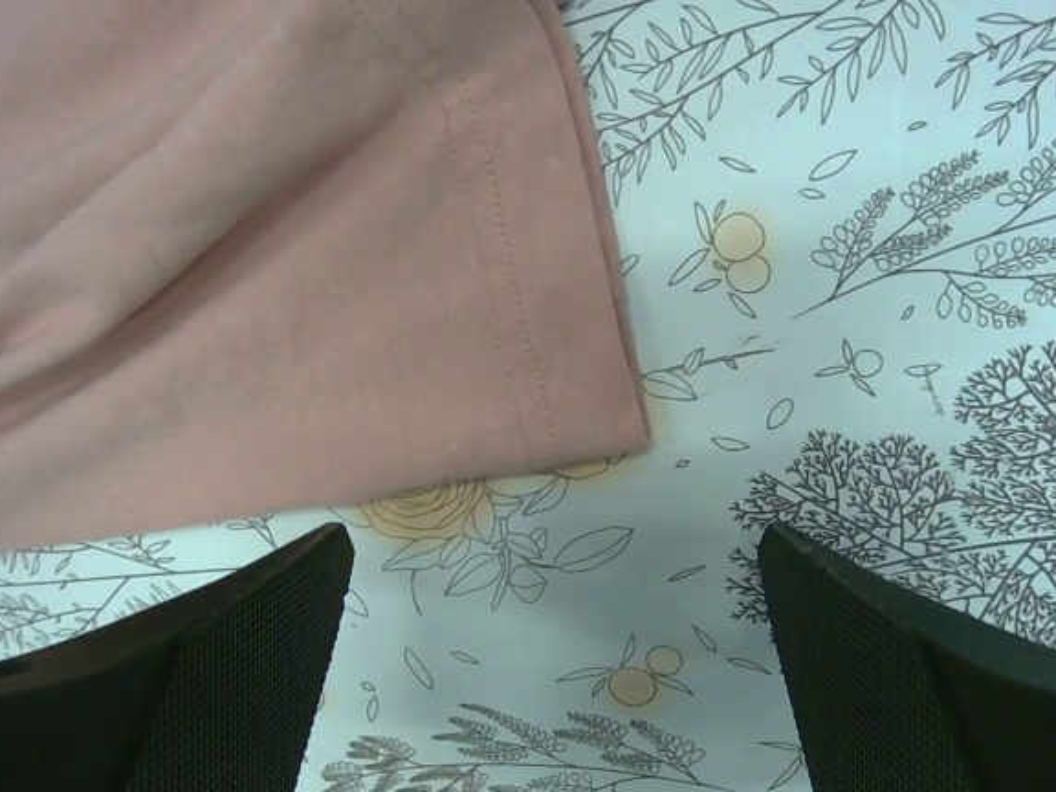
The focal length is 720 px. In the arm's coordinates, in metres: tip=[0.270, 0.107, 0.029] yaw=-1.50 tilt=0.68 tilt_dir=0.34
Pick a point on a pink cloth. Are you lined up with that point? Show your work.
Pink cloth: pixel (296, 264)
Where the gripper would land if lowered straight down: (572, 513)
Gap right in the picture ≈ -0.065 m
Gap up in the picture ≈ 0.057 m
Picture right, in the arm's axes = (cos(yaw), sin(yaw)) = (cos(-1.50), sin(-1.50)) = (0.071, -0.997)
Picture up, in the arm's axes = (-sin(yaw), cos(yaw)) = (0.997, 0.071)
Move = gap right · picture right + gap up · picture up = -0.065 · (0.071, -0.997) + 0.057 · (0.997, 0.071) = (0.052, 0.069) m
Goal = tip + move = (0.270, 0.107) + (0.052, 0.069) = (0.322, 0.176) m
Distance to move = √(0.052² + 0.069²) = 0.086 m
Lined up (within 0.02 m)? 0.086 ≥ 0.02, so no
